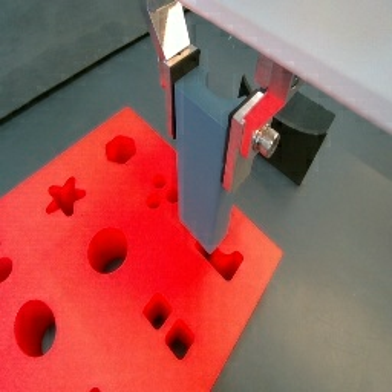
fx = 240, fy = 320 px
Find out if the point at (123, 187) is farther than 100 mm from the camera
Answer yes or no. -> Yes.
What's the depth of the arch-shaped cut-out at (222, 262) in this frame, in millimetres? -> Approximately 231 mm.
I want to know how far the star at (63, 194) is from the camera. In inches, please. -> Approximately 9.7 in.
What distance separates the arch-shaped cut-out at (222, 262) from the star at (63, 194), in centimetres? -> Approximately 17.1 cm.
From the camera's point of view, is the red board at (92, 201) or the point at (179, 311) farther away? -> The red board at (92, 201).
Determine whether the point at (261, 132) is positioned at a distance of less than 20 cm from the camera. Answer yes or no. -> Yes.
